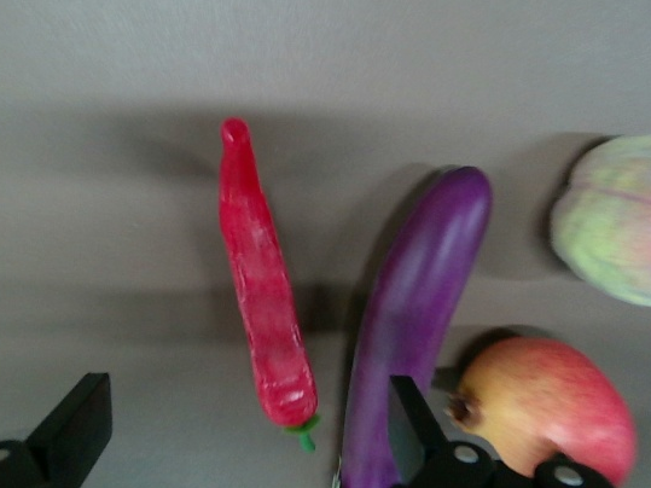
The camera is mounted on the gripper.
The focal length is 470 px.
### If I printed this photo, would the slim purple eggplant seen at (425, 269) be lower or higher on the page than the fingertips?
higher

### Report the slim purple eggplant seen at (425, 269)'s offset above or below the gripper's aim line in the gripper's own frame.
up by 3.1 centimeters

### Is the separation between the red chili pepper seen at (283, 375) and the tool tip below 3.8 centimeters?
no

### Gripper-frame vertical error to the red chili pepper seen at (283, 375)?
down by 2.5 centimeters

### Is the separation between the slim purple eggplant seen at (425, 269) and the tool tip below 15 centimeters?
yes

